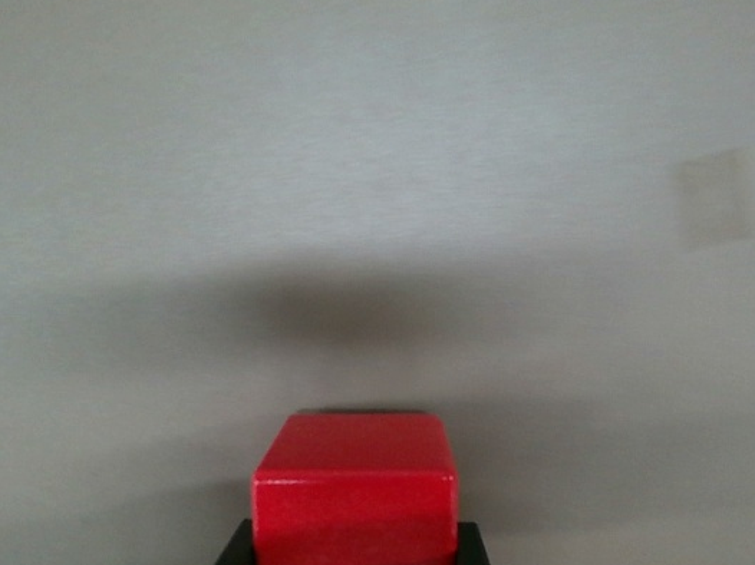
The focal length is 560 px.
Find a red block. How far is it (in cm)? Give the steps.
Position in the image: (355, 499)
Edges: (254, 532), (455, 532)
Apparent size = 455 - 254 = 201 px
Real size ≈ 5.0 cm
Depth = focal length × real size / apparent size = 560 × 5.0 / 201 = 13.9 cm
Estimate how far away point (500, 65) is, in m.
0.17
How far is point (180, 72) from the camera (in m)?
0.17
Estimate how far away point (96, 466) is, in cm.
18.6
